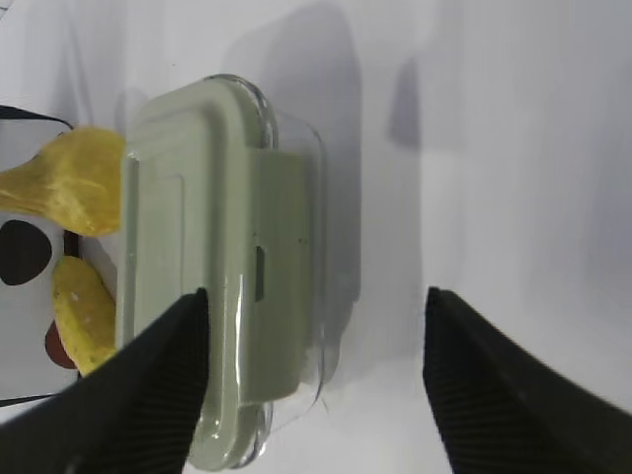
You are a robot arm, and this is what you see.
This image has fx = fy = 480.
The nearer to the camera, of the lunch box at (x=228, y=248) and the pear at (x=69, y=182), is the lunch box.
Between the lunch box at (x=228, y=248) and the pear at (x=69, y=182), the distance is one hundred seventy-eight millimetres.
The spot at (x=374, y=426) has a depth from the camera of one hundred ninety-four millimetres.
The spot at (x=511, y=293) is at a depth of one hundred fifty-six millimetres.
